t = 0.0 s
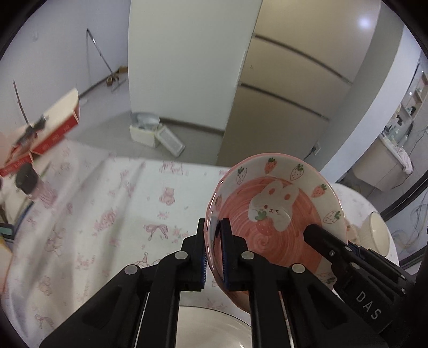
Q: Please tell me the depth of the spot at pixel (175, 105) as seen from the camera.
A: Its depth is about 1304 millimeters.
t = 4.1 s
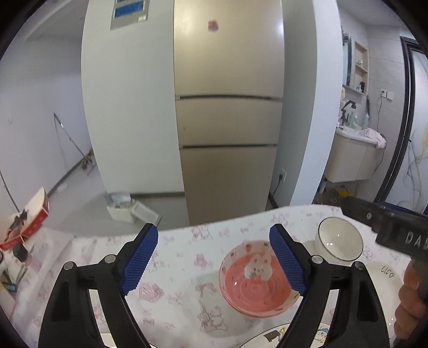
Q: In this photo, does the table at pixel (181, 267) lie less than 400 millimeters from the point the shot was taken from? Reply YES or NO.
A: YES
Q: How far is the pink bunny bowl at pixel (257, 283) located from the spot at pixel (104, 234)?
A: They're about 1365 millimeters apart.
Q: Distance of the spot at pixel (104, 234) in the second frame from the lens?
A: The depth is 1110 millimeters.
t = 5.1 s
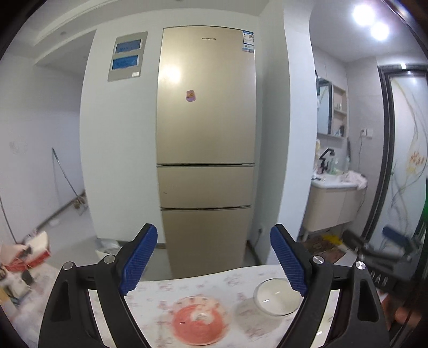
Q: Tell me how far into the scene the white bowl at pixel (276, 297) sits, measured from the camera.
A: Approximately 305 millimeters.
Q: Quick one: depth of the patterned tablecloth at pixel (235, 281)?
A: Estimated at 405 millimeters.
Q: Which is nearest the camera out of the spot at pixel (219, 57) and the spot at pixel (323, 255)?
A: The spot at pixel (219, 57), I think.
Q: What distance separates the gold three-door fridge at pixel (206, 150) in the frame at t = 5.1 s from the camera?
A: About 811 millimeters.
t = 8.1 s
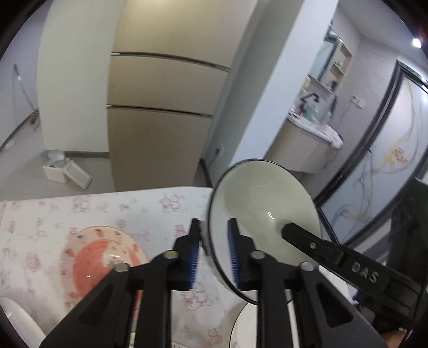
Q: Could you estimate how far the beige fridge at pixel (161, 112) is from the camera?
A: 662 millimeters, roughly.
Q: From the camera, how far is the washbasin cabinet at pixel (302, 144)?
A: 1100 millimeters.
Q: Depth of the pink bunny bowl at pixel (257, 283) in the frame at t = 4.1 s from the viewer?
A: Roughly 220 millimeters.
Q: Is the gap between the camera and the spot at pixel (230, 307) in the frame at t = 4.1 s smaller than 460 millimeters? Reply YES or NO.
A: YES
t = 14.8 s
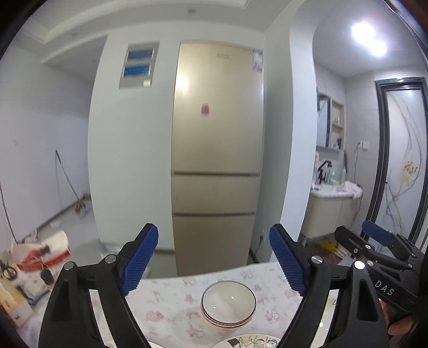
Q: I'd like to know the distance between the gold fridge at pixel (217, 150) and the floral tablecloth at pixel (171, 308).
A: That's roughly 757 millimeters.
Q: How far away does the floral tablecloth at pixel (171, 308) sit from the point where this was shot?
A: The depth is 318 millimeters.
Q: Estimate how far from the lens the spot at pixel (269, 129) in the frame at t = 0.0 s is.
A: Somewhere near 787 millimeters.
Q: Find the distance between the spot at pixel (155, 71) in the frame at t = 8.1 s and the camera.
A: About 525 millimeters from the camera.
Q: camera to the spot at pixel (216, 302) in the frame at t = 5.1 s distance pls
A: Its depth is about 273 millimeters.
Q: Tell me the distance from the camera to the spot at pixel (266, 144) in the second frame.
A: Maybe 805 millimeters.
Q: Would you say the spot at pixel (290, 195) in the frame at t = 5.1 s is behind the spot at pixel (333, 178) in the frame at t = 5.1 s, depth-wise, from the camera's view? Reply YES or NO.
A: NO
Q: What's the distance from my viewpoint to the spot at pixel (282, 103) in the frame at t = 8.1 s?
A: It's about 837 millimeters away.
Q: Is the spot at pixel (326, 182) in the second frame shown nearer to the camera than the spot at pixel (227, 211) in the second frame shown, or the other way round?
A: I'd say the spot at pixel (227, 211) in the second frame shown.
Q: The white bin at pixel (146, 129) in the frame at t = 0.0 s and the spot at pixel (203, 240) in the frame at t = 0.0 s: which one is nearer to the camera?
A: The spot at pixel (203, 240) in the frame at t = 0.0 s, by the look of it.
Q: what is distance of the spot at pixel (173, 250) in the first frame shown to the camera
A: 201 millimeters.
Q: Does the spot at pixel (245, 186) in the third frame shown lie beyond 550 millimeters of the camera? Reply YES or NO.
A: YES
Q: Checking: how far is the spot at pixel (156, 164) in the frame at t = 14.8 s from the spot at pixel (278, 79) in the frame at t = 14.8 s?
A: Close to 1263 millimeters.
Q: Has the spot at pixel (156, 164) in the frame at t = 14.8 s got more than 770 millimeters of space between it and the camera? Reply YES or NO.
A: YES
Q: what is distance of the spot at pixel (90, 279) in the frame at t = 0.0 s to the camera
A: 143 millimeters or so.
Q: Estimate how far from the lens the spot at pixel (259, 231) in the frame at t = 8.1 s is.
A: 155 millimeters or so.
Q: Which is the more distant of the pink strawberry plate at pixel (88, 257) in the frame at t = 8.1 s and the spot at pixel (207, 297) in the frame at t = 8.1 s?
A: The spot at pixel (207, 297) in the frame at t = 8.1 s, it's more distant.
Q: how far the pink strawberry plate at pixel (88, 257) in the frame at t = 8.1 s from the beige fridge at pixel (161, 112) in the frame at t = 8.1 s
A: Estimated: 650 millimeters.
